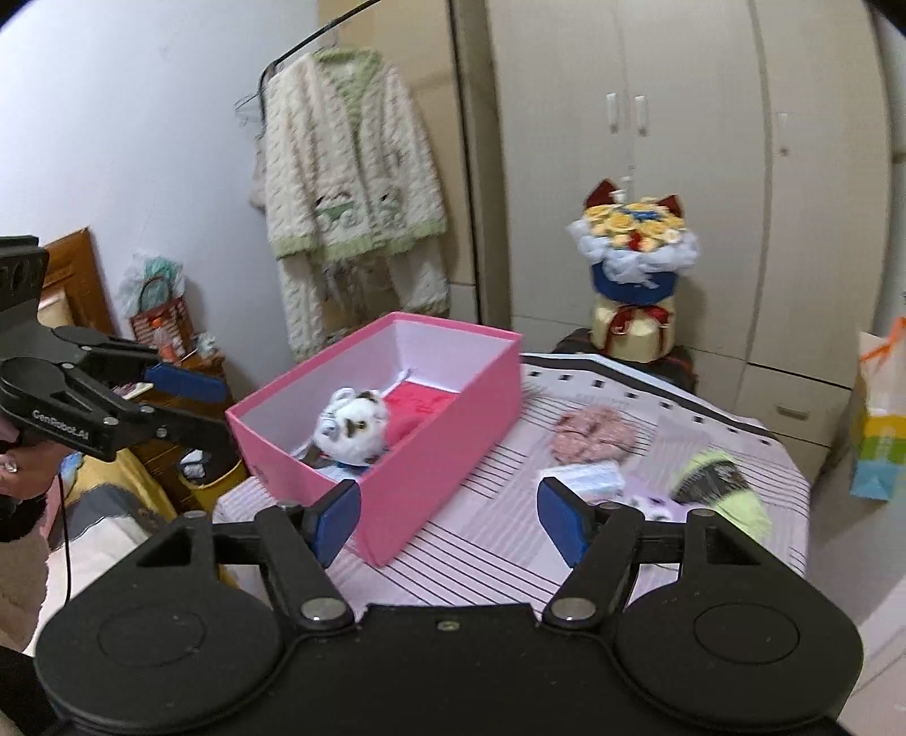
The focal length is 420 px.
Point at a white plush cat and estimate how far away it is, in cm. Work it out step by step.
Location: (350, 428)
Endpoints: (345, 464), (356, 393)
Size in pixels = √((356 - 345)² + (464 - 393)²) = 72 px
True size ≈ 7.6 cm
Distance from the camera = focal length · true size / size in pixels = 420 · 7.6 / 72 = 44.3 cm
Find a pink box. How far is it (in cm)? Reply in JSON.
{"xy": [391, 491], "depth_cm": 35.3}
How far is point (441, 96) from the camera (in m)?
1.122
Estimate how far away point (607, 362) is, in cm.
65.7
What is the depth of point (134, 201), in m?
1.102
